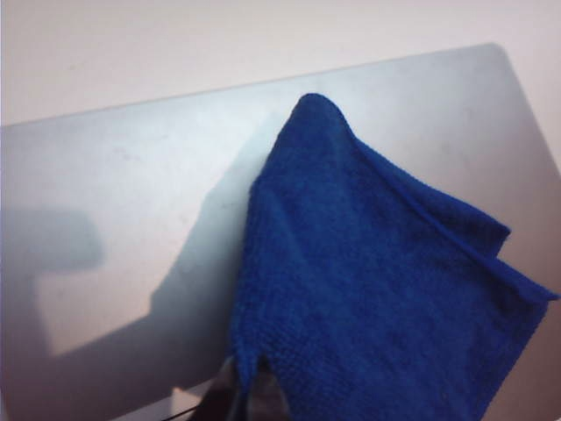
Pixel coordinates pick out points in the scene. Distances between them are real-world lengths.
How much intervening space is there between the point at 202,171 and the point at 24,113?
0.262 ft

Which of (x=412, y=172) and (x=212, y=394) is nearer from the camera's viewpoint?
(x=212, y=394)

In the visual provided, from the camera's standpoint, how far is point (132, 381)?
0.163m

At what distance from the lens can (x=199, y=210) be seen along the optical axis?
0.612 feet

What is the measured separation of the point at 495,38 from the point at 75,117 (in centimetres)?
28.0

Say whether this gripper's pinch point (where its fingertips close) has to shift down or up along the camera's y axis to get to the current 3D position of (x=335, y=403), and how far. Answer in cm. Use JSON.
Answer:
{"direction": "down", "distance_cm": 4.1}

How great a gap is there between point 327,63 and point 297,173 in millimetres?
92

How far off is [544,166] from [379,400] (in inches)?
7.52

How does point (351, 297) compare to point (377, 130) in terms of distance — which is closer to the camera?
point (351, 297)

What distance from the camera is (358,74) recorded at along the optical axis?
0.232 metres

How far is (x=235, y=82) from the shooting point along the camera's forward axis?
20.9 centimetres

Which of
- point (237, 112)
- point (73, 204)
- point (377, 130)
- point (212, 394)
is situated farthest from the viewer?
point (377, 130)

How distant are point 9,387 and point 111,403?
0.038 m

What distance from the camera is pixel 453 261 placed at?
0.637 ft

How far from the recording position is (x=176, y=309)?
0.174m

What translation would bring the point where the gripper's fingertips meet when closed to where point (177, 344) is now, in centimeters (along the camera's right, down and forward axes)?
(-3.8, 1.9, 7.6)

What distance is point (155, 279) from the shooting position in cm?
17.4

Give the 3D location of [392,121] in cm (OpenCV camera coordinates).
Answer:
(6.1, -5.2, 23.2)

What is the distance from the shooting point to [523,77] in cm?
29.2

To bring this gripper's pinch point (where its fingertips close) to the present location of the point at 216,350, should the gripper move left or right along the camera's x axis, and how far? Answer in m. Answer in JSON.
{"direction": "left", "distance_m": 0.022}

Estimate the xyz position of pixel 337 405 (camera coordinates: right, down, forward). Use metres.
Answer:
(0.021, 0.080, 0.164)

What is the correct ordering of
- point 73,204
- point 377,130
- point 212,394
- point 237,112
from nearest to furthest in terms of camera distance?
point 212,394 → point 73,204 → point 237,112 → point 377,130

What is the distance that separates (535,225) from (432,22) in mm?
148

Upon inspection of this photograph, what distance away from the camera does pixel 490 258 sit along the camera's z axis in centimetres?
19.7

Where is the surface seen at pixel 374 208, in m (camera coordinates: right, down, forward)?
(0.041, -0.002, 0.188)

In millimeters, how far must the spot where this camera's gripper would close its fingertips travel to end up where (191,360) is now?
87
